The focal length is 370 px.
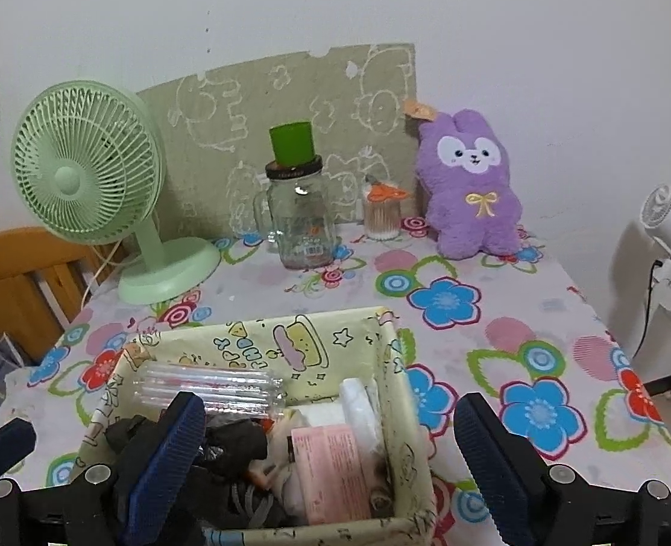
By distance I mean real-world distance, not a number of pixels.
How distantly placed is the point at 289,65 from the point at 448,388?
0.474 meters

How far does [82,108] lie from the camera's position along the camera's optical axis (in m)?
0.300

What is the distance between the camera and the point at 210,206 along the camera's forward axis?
0.601m

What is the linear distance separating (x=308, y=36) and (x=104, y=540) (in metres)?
0.572

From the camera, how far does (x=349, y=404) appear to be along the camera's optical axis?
0.236 m

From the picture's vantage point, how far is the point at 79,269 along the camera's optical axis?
2.130ft

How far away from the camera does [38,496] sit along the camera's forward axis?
5.4cm

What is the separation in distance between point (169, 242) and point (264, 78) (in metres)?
0.306

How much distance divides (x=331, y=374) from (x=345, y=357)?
0.69 inches

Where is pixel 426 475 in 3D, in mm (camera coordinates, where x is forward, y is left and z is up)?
(143, -41, -88)

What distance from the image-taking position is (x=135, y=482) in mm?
64

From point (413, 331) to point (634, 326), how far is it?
794mm

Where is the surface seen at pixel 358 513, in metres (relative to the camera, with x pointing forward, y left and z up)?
(0.185, -0.014, -0.141)

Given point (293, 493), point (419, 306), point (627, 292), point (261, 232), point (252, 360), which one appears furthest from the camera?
point (627, 292)

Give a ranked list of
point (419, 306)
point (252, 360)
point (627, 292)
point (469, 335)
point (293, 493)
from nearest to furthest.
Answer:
point (293, 493) → point (252, 360) → point (469, 335) → point (419, 306) → point (627, 292)

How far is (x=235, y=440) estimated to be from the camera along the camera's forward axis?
0.590 ft

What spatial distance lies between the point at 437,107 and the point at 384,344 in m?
0.433

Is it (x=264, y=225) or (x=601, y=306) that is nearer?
(x=264, y=225)

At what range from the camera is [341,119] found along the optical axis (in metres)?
0.529

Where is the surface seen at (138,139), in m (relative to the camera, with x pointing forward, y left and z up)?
(0.346, 0.212, 0.149)

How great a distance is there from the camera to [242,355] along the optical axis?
254mm

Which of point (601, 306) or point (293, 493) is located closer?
point (293, 493)

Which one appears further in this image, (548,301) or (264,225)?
(264,225)
